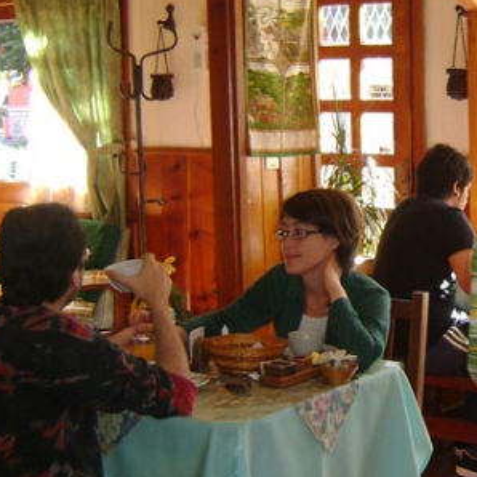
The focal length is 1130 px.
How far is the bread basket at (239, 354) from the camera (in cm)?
295.5
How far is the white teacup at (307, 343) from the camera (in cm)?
307.0
